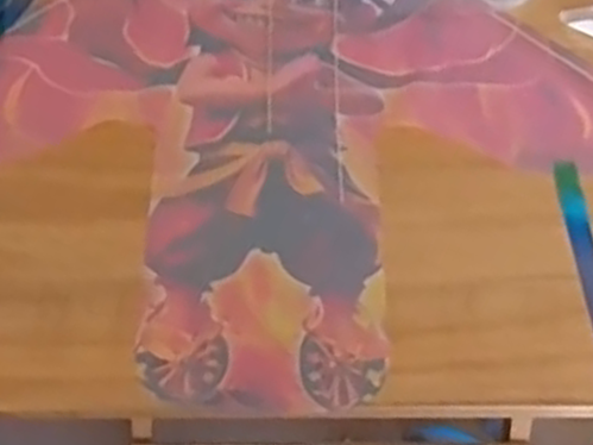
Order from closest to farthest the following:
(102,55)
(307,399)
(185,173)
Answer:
1. (307,399)
2. (185,173)
3. (102,55)

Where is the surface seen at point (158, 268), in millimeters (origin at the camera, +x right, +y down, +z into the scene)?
(-112, 37, 718)

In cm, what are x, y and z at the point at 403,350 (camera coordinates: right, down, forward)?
(8.2, 9.8, 68.5)

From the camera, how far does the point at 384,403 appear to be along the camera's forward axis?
2.162ft

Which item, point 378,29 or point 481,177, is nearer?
point 481,177

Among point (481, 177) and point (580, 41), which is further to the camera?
point (580, 41)

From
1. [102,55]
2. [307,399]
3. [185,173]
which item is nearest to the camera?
[307,399]

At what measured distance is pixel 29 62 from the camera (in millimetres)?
846

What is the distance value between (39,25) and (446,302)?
0.48m

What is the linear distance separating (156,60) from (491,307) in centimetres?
38.9

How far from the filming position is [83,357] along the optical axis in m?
0.67

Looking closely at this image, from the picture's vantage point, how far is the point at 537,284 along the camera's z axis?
723 millimetres

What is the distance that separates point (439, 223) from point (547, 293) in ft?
0.34

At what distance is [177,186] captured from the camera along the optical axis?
766 millimetres

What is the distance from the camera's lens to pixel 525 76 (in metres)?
0.85

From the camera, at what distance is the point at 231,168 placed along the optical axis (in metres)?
0.78

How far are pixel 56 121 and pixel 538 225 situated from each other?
432mm

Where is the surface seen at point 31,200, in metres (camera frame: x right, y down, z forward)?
(-0.226, -0.019, 0.750)

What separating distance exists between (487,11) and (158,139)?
35.3 centimetres

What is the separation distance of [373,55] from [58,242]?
35.0cm

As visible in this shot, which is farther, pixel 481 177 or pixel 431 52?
pixel 431 52

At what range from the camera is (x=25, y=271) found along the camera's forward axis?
71.3 cm

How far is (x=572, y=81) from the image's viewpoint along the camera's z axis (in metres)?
0.85
